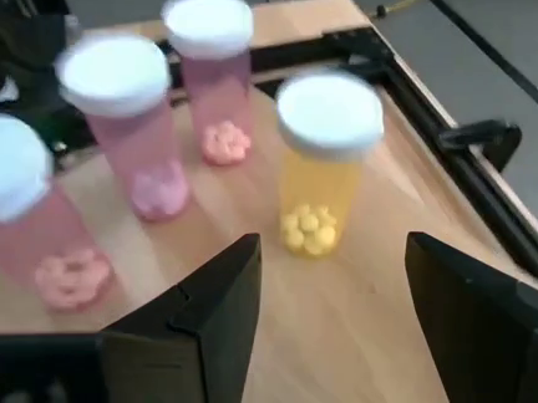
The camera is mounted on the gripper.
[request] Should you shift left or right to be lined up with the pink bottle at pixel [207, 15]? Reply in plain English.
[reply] In this image, the pink bottle at pixel [207, 15] sits on the gripper's left.
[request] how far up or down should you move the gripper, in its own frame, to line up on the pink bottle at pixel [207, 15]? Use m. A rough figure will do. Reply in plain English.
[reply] The up/down offset of the pink bottle at pixel [207, 15] from the tool axis, in the tool frame, is 0.06 metres up.
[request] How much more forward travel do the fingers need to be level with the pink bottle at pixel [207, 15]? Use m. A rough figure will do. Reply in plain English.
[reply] The axial distance from the jaws to the pink bottle at pixel [207, 15] is 0.03 metres.
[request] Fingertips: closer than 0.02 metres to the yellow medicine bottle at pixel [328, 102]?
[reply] No
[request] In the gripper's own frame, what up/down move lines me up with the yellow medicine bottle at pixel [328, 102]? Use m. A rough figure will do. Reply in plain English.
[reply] For the arm to point straight at the yellow medicine bottle at pixel [328, 102], its up/down shift in the tool frame is 0.04 metres up.
